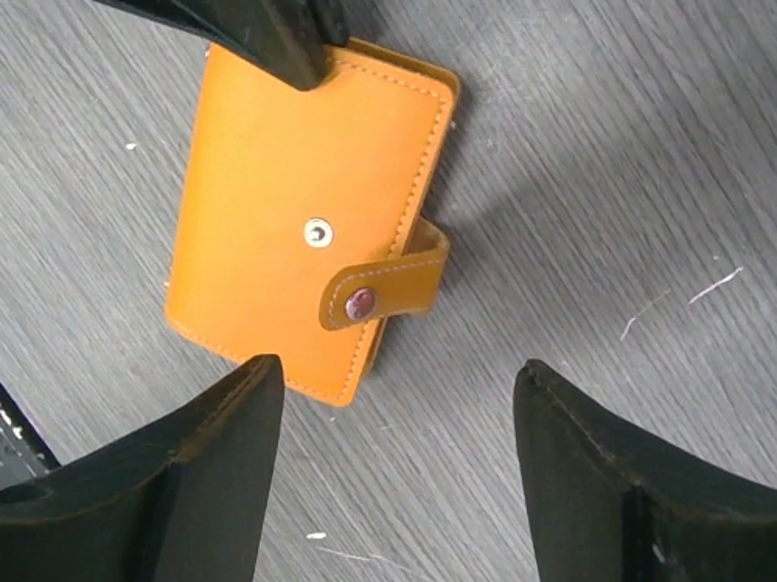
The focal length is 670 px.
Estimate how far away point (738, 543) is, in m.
0.049
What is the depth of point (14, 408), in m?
0.288
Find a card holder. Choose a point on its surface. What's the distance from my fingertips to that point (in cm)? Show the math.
Where the fingertips would meet: at (393, 372), depth: about 14.9 cm
Card holder: at (306, 252), depth: about 19.9 cm
Ahead = object depth - fingertip depth = 19.9 - 14.9 = 5.0 cm
Right of the fingertips: about -2.6 cm
Down from the fingertips: about -3.0 cm
Total distance = sqrt(ahead^2 + right^2 + down^2) = sqrt(5.0^2 + (-2.6)^2 + (-3.0)^2) = 6.4 cm
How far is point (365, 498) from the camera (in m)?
0.245
